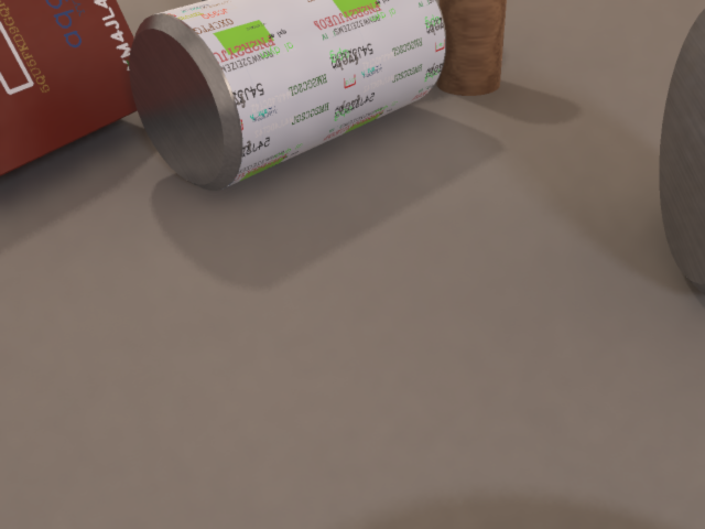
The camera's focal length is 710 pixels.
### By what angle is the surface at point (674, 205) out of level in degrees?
Around 90 degrees

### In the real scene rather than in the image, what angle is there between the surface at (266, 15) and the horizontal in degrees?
Around 29 degrees

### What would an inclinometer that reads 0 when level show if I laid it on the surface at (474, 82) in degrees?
Around 90 degrees

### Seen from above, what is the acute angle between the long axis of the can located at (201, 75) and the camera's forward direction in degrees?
Around 46 degrees

